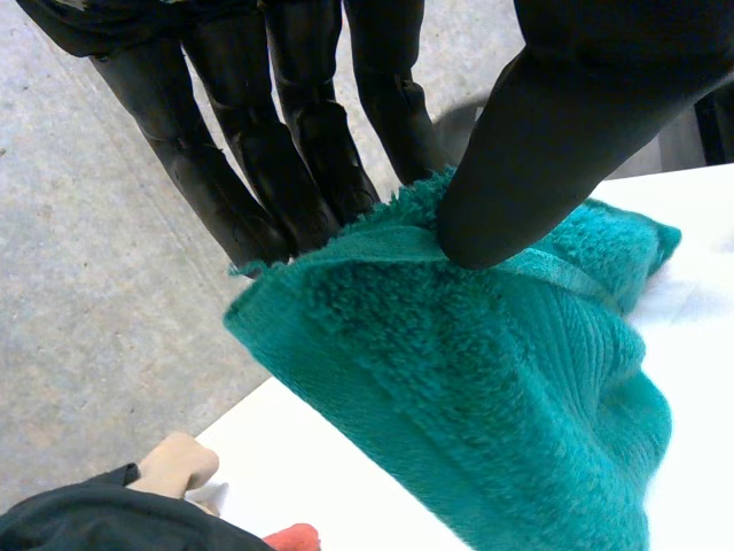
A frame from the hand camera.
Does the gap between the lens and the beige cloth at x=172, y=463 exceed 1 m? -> no
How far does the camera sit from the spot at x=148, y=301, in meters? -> 0.686 m
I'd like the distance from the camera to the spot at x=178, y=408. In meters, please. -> 0.717 m
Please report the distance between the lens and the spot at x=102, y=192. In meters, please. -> 0.645 m
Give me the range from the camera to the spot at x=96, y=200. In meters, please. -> 0.641 m
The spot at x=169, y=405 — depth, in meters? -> 0.710 m
